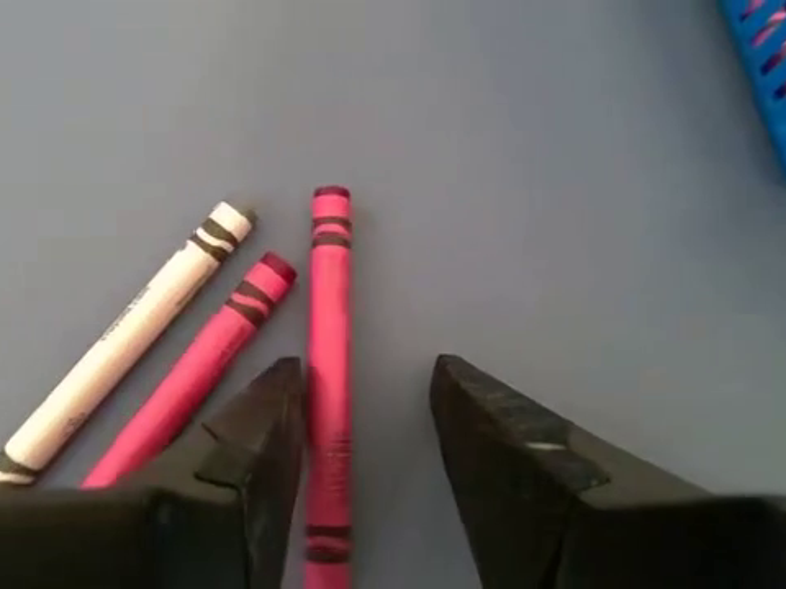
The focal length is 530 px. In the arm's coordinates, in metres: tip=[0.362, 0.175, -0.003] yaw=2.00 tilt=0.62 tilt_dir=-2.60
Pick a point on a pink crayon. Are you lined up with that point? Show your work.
Pink crayon: at (156, 424)
Going straight down, the gripper lands at: (374, 383)
Offset right in the image ~ -0.042 m
Offset up in the image ~ -0.009 m
Image right, in the arm's axes = (cos(yaw), sin(yaw)) = (cos(2.00), sin(2.00)) = (-0.416, 0.909)
Image up, in the arm's axes = (-sin(yaw), cos(yaw)) = (-0.909, -0.416)
Move = offset right * image right + offset up * image up = -0.042 * (-0.416, 0.909) + (-0.009) * (-0.909, -0.416) = (0.026, -0.034) m
Target = tip + move = (0.362, 0.175) + (0.026, -0.034) = (0.388, 0.141) m
Length of the move = sqrt(0.026**2 + (-0.034)**2) = 0.043 m
Lined up (within 0.02 m)? 0.043 >= 0.02, so no
